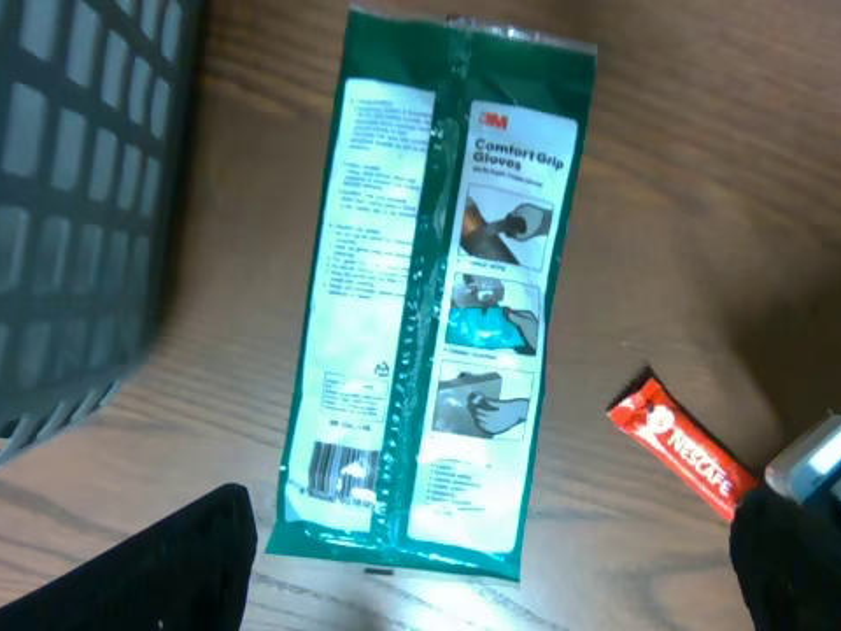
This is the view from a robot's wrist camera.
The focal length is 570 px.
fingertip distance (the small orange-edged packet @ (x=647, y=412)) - 25cm
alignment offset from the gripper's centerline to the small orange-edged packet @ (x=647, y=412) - right: 9cm; down: 12cm
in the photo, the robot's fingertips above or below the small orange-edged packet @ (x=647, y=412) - below
